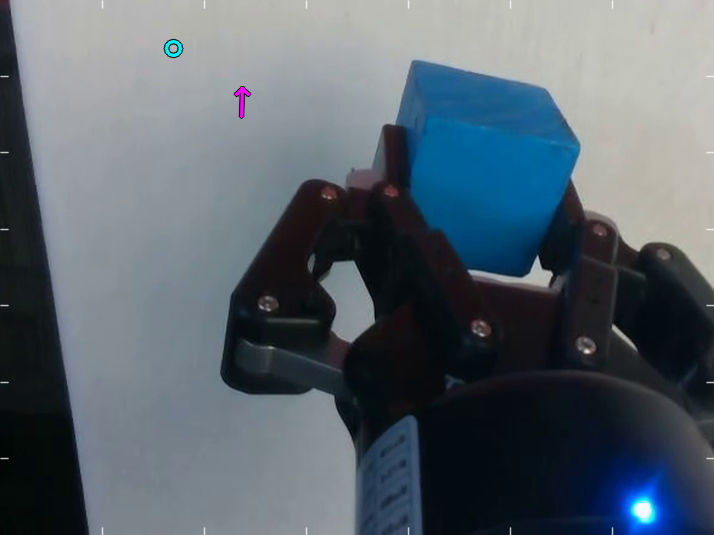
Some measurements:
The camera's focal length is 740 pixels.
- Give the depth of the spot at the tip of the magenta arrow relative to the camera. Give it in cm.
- 39.8 cm
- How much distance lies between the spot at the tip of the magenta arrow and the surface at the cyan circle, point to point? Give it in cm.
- 4.0 cm
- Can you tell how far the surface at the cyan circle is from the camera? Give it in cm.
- 39.2 cm
